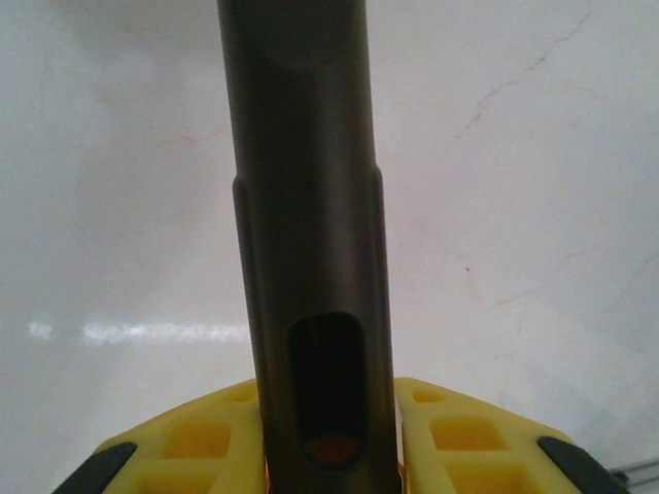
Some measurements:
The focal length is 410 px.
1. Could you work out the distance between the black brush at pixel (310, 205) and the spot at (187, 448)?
1.9 inches
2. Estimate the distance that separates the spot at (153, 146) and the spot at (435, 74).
6.5 inches
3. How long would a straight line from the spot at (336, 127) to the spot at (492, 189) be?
10.0 inches
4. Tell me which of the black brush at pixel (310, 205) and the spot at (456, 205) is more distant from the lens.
the spot at (456, 205)
